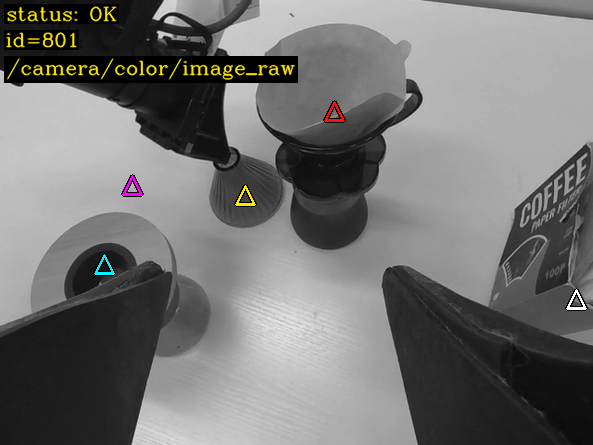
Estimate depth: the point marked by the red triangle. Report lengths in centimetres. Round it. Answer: Depth: 33 cm.
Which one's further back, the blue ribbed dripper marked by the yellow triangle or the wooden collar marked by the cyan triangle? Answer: Looks like the blue ribbed dripper.
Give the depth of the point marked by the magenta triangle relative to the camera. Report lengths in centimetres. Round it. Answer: Estimated at 52 cm.
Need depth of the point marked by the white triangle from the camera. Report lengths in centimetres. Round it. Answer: Roughly 30 cm.
